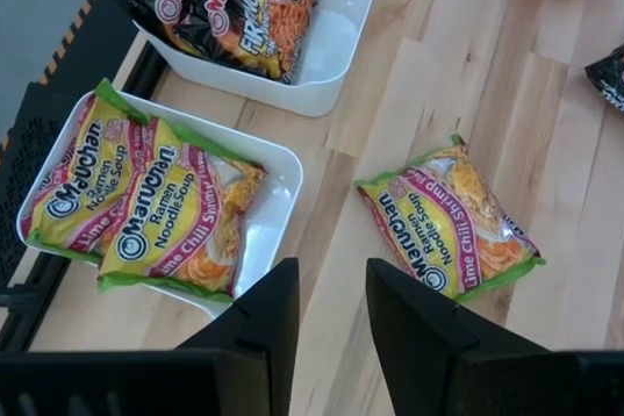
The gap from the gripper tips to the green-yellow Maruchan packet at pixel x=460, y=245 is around 25 cm.
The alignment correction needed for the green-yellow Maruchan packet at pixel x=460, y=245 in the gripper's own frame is 13 cm to the right and 8 cm down.
